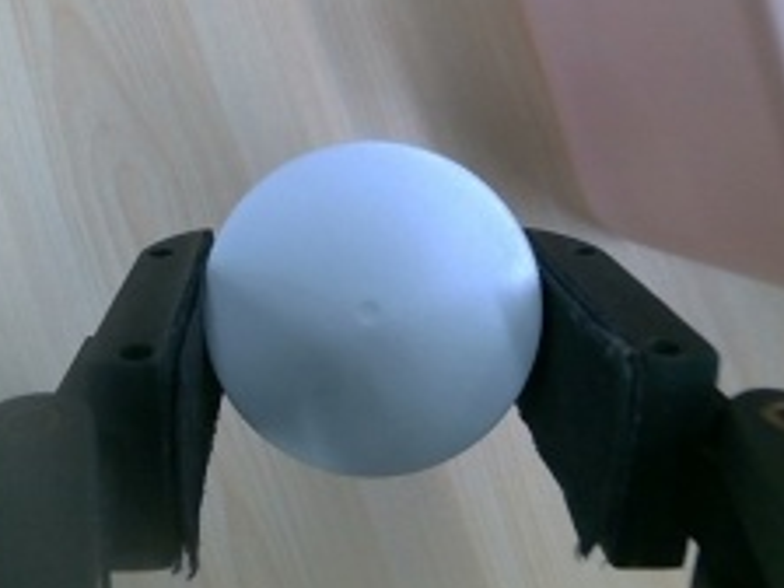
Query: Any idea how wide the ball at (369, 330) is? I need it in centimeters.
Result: 3.6
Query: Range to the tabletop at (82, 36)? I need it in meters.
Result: 0.227
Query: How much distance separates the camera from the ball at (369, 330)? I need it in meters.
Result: 0.078
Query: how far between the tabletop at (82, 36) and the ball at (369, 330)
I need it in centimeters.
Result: 18.0
